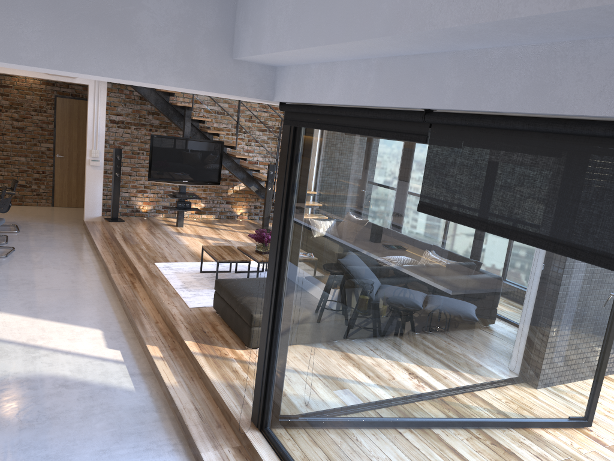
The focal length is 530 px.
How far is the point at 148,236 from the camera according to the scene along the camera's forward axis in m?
8.16

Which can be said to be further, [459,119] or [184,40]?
[184,40]

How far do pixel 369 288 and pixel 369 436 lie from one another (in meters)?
0.67

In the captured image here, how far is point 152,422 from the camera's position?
3712 mm

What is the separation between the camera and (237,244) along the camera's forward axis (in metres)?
8.33

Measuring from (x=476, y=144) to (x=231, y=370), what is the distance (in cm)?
302

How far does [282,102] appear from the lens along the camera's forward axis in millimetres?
2955

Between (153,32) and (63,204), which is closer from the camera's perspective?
(153,32)

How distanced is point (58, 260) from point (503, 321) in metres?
6.63

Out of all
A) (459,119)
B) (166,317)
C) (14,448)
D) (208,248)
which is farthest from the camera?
(208,248)

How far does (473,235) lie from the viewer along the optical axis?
6.14 feet

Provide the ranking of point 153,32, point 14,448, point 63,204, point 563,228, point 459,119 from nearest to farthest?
point 563,228
point 459,119
point 153,32
point 14,448
point 63,204

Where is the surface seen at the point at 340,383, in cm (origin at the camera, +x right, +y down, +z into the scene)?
(17, 72, 263)

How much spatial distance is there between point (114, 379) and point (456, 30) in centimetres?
380

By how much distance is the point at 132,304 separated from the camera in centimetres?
557

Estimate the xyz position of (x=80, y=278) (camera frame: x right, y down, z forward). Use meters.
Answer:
(-2.77, 0.48, 6.50)

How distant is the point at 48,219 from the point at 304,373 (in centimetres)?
789

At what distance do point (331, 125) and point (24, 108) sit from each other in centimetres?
919

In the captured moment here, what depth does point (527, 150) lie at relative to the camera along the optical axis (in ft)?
5.10

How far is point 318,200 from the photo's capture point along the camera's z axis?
112 inches

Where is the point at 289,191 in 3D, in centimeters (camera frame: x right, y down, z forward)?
(-10, -28, 309)

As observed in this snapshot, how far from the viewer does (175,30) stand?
8.62 ft

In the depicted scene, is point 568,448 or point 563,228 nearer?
point 563,228
